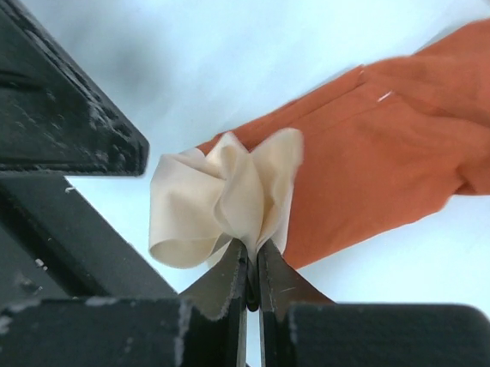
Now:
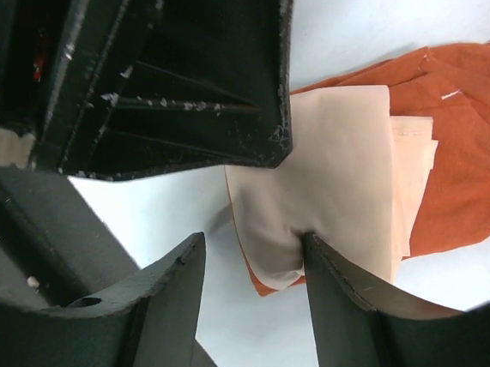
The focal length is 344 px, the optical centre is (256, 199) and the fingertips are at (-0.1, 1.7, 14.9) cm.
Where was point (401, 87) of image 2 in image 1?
[344, 98]
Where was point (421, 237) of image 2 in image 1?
[390, 212]
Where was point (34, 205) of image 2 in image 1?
[71, 240]
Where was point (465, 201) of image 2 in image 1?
[417, 176]
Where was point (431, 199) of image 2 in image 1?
[389, 180]
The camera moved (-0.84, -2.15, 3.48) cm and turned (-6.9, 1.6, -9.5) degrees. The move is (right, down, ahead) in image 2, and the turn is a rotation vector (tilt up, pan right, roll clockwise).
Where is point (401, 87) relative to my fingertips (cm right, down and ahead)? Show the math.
Same point in image 1: (344, 98)
Lens distortion: small
With the camera's turn undone = (344, 98) rotated by (6.9, -1.6, 9.5) degrees = (357, 68)
Shift in x = 357 - 401 = -44 px
Pixels from centre = 357 - 256 = 101 px
Depth = (focal length * move right - pixels from centre * move ahead) / shift = (344 * (-0.84) - 101 * 3.48) / (-44) = (-288.96 - 351.48) / (-44) = -640.44 / (-44) = 14.6 cm
Right of the camera = (x - centre x) * depth / focal length = (401 - 256) * 14.6 / 344 = 6.2 cm
Down from the camera = (y - centre y) * depth / focal length = (87 - 199) * 14.6 / 344 = -4.8 cm
From the fingertips = (right, down, depth) - fingertips = (6.2, -4.8, 14.6) - (-0.1, 1.7, 14.9) = (6.3, -6.5, -0.3) cm
If I closed now, would that point be between the fingertips? no
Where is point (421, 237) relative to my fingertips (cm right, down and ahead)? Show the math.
Same point in image 1: (390, 212)
Lens distortion: small
With the camera's turn undone = (390, 212) rotated by (6.9, -1.6, 9.5) degrees = (378, 192)
Shift in y = 192 - 237 = -45 px
Pixels from centre = 192 - 199 = -7 px
Depth = (focal length * move down - pixels from centre * move ahead) / shift = (344 * (-2.15) - (-7) * 3.48) / (-45) = (-739.6 - (-24.36)) / (-45) = -715.24 / (-45) = 15.9 cm
Right of the camera = (x - centre x) * depth / focal length = (421 - 256) * 15.9 / 344 = 7.6 cm
Down from the camera = (y - centre y) * depth / focal length = (237 - 199) * 15.9 / 344 = 1.8 cm
From the fingertips = (right, down, depth) - fingertips = (7.6, 1.8, 15.9) - (-0.1, 1.7, 14.9) = (7.7, 0.1, 1.0) cm
If I closed now, would that point be between the fingertips? no
